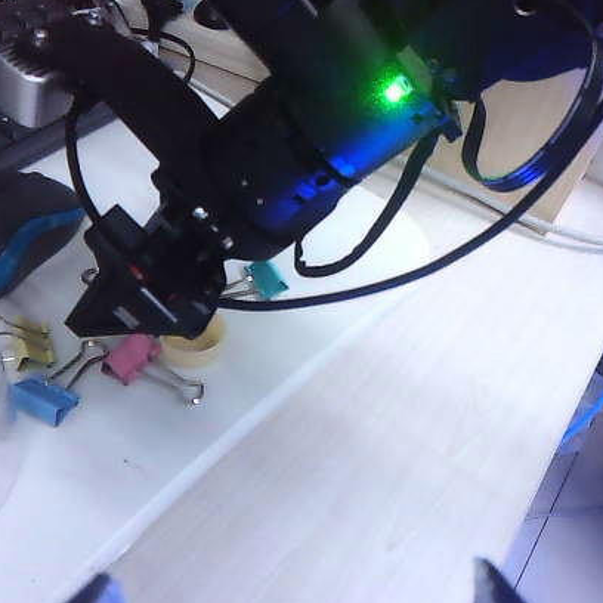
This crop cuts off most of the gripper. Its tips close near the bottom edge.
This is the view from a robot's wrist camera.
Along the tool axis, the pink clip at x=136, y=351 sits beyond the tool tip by 0.219m.
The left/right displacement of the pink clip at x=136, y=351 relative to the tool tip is 0.105m left.
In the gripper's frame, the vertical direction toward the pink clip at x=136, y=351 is down.
